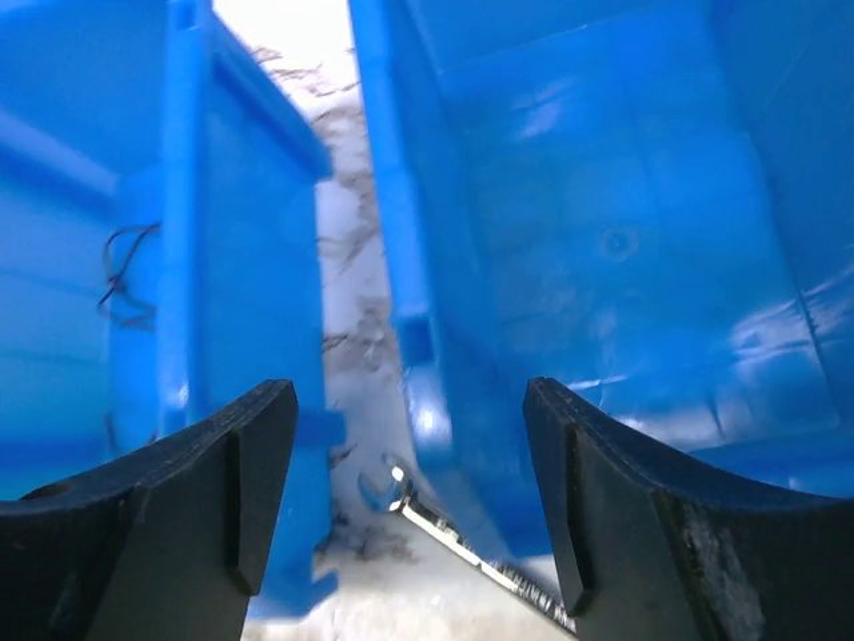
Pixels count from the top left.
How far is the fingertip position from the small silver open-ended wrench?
0.104 metres.
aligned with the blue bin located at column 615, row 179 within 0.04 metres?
No.
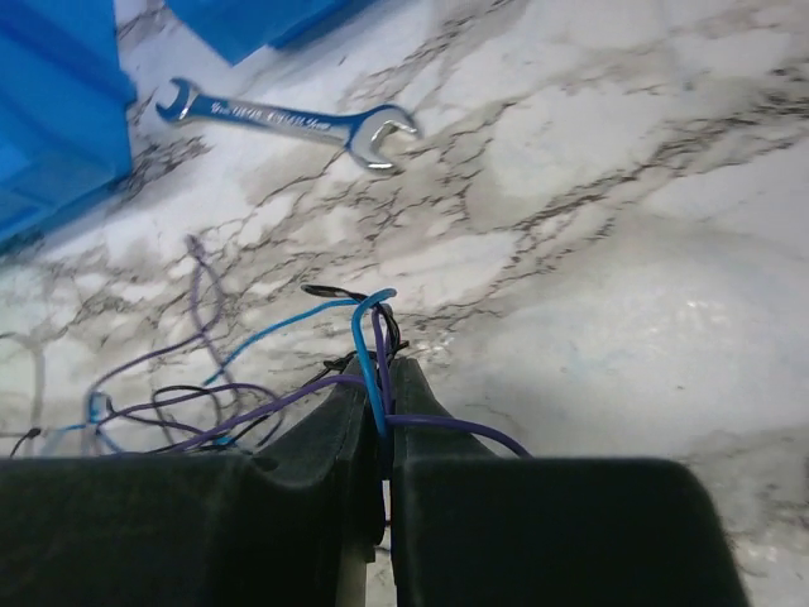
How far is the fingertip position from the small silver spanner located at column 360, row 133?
0.119 metres.
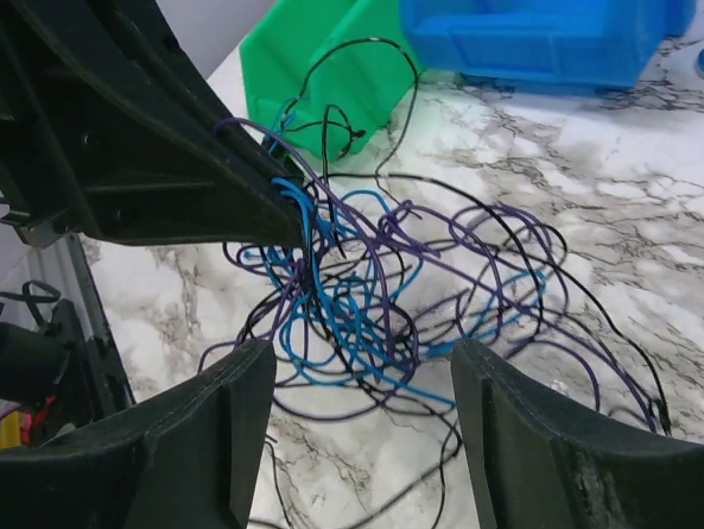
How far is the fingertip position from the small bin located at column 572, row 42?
0.198 metres.
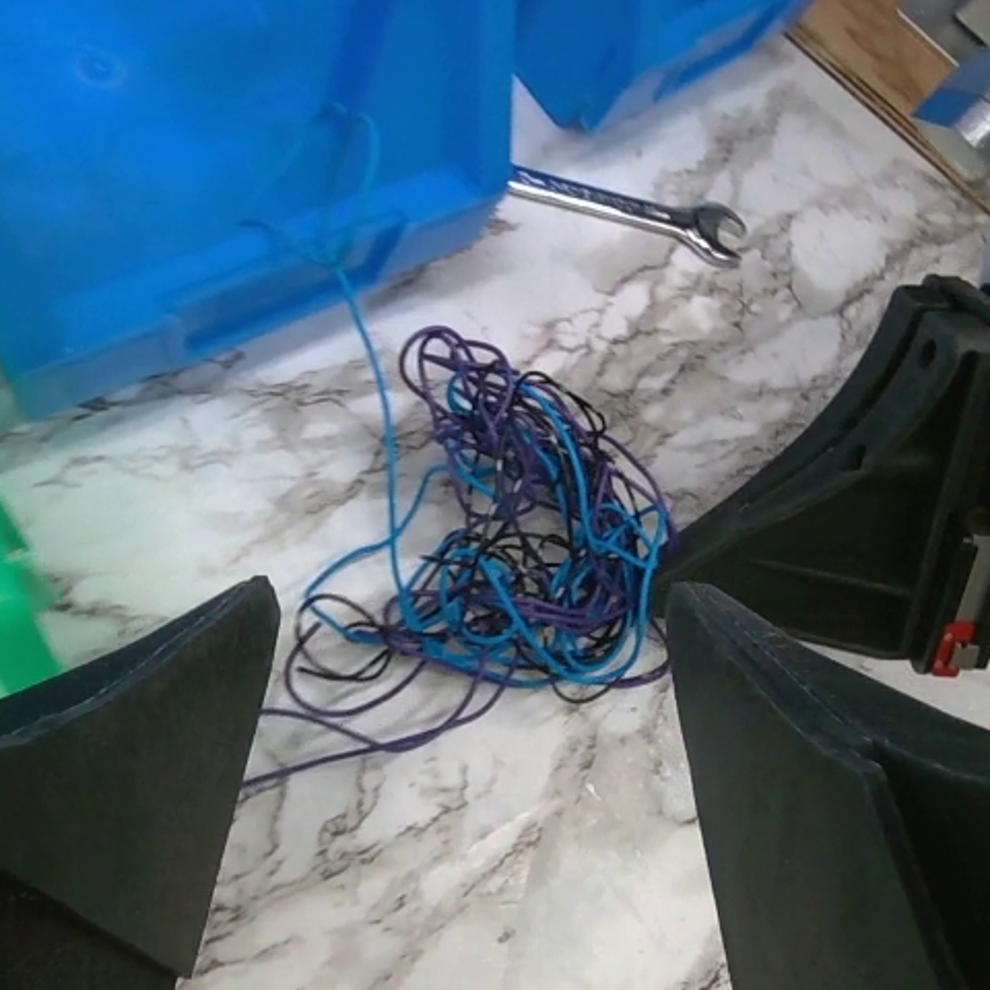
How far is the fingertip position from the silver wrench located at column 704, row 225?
0.264 metres.
